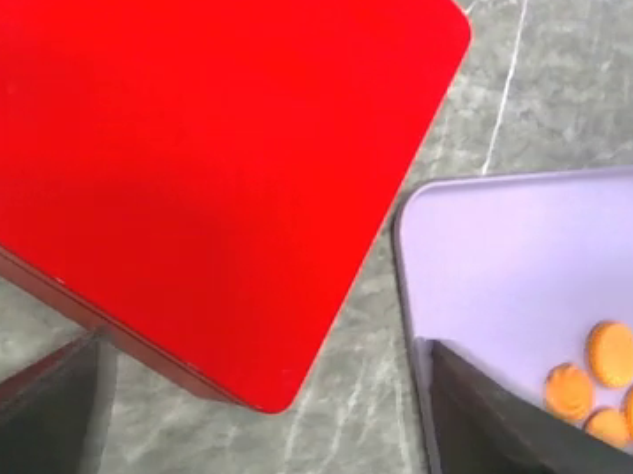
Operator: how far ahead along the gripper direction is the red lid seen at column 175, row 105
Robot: 15.3 cm
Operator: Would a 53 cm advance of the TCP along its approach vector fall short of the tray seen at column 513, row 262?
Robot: no
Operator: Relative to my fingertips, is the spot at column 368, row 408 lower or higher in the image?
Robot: lower
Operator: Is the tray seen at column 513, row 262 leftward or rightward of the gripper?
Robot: right
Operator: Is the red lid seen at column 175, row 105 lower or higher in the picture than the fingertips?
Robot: higher
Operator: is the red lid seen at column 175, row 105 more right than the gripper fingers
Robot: no
